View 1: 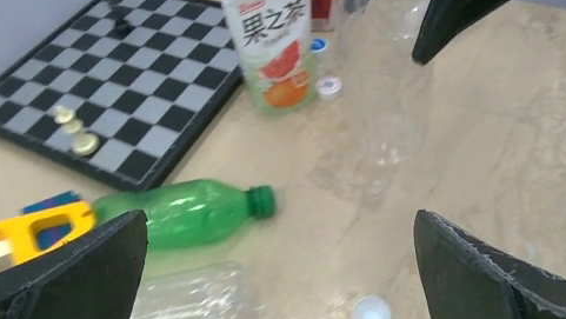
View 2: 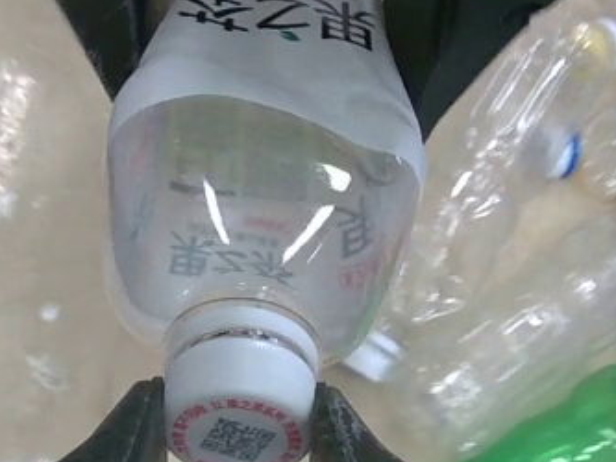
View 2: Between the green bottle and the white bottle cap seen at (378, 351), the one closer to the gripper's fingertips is the white bottle cap.
